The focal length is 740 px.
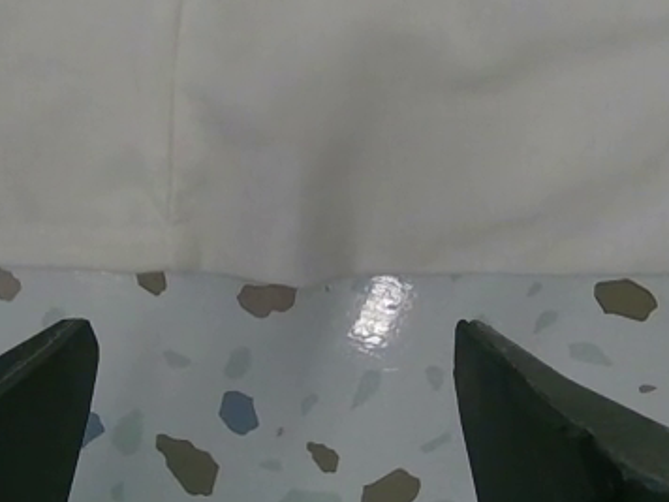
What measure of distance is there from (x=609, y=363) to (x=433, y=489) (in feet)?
0.231

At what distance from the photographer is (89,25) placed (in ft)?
0.639

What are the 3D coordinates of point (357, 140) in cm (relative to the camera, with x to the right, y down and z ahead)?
(0.7, -3.2, 20.8)

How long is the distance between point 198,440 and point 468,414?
0.408ft

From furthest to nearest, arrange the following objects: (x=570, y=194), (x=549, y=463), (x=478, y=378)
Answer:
1. (x=570, y=194)
2. (x=478, y=378)
3. (x=549, y=463)

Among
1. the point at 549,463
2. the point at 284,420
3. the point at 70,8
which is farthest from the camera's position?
the point at 284,420

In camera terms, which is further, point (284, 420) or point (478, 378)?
point (284, 420)

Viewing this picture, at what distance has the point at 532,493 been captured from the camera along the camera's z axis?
10.2 cm

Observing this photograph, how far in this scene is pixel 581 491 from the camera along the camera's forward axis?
0.084 m

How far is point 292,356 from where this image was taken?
0.752ft

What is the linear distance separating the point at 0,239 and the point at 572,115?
0.170 m

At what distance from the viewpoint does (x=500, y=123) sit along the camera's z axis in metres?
0.208

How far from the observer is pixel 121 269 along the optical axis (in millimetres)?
218

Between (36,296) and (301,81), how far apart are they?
4.04 inches

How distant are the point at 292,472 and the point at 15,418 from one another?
0.148 meters

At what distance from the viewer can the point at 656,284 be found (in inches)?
8.89

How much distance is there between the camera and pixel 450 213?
0.216 m

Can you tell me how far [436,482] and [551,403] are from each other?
15.6 cm

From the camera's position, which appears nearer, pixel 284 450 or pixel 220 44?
pixel 220 44

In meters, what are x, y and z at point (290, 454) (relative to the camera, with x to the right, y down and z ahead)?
(-0.015, 0.065, 0.240)

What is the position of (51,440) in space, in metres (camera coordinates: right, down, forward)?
(-0.047, 0.032, 0.122)

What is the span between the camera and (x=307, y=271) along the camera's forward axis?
220 mm

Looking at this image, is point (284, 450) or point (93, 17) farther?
point (284, 450)
